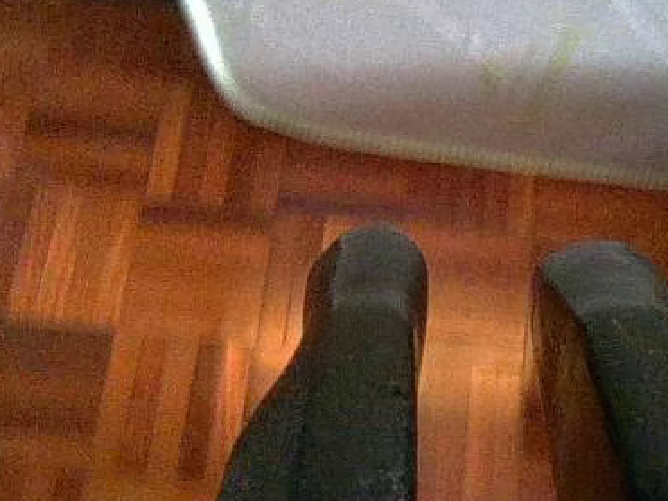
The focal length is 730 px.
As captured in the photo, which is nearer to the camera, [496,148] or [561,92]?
[561,92]

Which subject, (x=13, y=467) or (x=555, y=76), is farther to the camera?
(x=13, y=467)

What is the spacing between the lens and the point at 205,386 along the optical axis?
0.65 m

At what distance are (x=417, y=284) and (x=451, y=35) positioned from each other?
41.8 cm

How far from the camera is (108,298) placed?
2.216ft

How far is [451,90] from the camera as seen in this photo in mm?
550

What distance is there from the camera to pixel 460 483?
2.052 feet

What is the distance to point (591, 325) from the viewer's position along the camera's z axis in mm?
70

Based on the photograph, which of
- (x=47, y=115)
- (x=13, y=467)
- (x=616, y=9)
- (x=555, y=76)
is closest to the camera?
(x=616, y=9)

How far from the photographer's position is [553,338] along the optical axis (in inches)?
3.28

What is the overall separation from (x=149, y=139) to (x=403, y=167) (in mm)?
243

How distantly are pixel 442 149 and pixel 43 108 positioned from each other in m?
0.38

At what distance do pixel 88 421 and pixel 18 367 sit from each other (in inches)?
3.07

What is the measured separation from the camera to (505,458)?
63.0 centimetres

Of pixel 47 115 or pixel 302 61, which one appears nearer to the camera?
pixel 302 61

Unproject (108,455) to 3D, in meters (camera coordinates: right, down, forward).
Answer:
(-0.188, 0.173, 0.640)

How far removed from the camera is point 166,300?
2.210ft

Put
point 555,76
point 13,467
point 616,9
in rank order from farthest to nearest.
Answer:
point 13,467 > point 555,76 > point 616,9

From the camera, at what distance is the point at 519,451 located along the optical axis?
24.89 inches

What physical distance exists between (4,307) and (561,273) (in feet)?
2.20

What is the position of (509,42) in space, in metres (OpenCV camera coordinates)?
(0.117, -0.140, 0.471)

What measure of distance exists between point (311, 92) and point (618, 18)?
0.25m

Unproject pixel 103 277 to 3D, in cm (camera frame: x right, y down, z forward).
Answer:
(-20.5, 2.4, 68.0)
